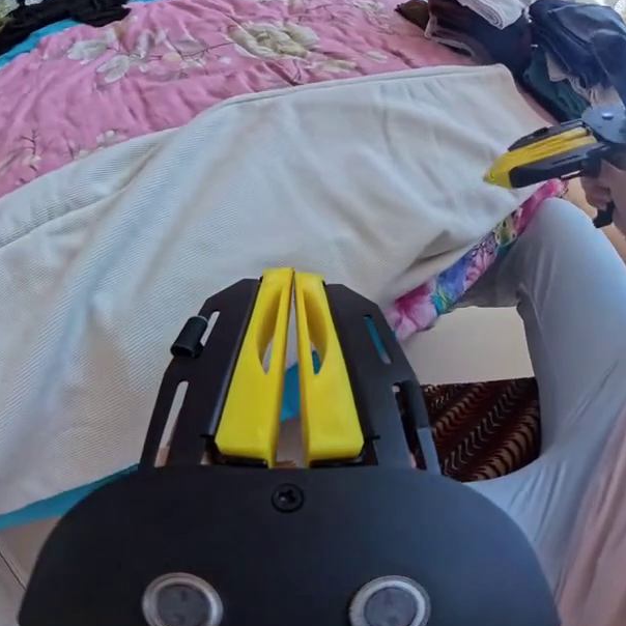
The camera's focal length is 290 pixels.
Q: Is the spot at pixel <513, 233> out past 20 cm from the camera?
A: Yes.
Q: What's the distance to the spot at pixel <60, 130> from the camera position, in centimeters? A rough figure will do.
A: 21 cm.
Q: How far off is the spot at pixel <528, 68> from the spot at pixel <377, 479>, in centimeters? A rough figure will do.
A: 75 cm.
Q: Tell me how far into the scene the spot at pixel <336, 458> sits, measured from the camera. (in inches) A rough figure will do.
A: 3 in.
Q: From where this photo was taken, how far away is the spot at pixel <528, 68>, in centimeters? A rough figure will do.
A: 37 cm.
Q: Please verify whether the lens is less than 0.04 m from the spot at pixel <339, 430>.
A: No.
